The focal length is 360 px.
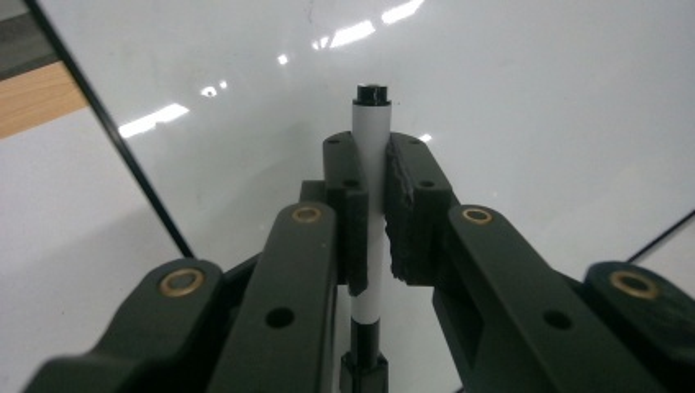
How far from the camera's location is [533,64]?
0.150m

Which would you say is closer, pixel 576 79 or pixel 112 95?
pixel 112 95

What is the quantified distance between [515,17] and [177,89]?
13.1cm

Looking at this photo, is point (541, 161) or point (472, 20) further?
point (541, 161)

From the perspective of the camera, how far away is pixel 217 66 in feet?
0.350

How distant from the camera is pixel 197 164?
0.359 feet

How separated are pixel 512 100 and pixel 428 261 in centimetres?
9.6

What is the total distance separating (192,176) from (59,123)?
0.241 metres

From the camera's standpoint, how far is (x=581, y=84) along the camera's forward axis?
16.0 cm

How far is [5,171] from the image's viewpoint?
24.8 centimetres

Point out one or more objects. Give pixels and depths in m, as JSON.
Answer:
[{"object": "white marker", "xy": [371, 148], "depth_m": 0.102}]

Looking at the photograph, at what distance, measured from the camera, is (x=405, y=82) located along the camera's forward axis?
0.130 metres

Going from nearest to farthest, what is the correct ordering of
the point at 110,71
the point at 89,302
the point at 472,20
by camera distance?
1. the point at 110,71
2. the point at 472,20
3. the point at 89,302

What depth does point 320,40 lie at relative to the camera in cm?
11.7

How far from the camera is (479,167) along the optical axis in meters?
0.147

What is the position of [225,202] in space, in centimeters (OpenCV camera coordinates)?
(-3.9, 0.2, 11.4)

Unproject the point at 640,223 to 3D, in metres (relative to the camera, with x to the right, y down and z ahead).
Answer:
(0.155, 0.014, 0.187)

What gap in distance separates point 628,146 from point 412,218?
15.9cm
